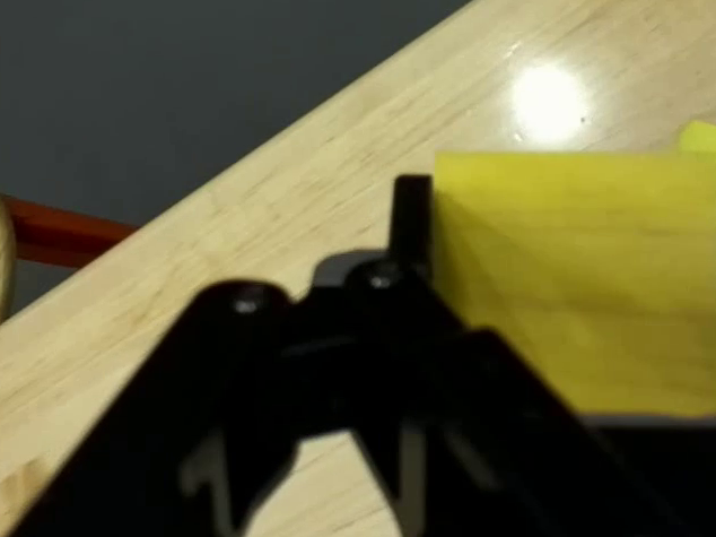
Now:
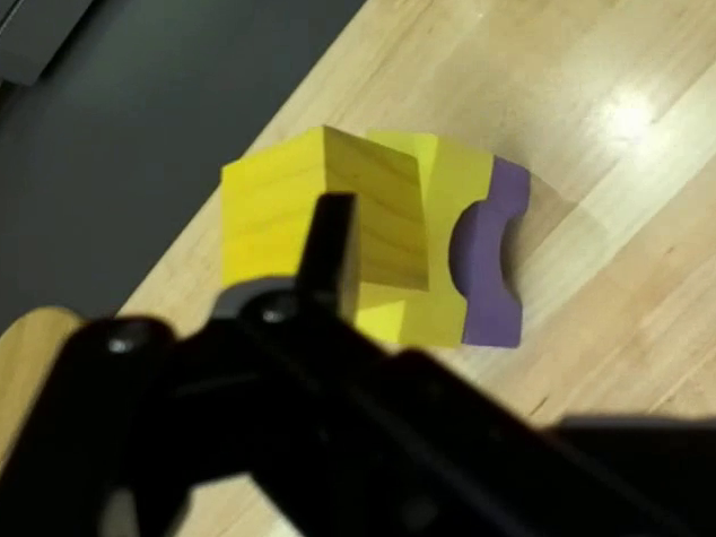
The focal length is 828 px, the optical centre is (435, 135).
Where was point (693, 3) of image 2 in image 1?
out of view
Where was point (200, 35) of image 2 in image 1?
out of view
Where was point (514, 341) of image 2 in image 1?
out of view
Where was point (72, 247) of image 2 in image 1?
out of view
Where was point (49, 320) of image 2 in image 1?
out of view
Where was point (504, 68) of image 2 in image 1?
out of view
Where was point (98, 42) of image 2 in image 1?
out of view
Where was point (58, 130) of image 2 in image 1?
out of view
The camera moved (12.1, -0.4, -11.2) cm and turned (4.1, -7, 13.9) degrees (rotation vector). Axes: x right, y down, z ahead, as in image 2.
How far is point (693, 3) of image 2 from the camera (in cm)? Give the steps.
Same point in image 1: out of view, so can't triangulate
Depth ≈ 34.2 cm
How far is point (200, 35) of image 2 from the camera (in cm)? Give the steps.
Same point in image 1: out of view, so can't triangulate
Depth ≈ 236.8 cm
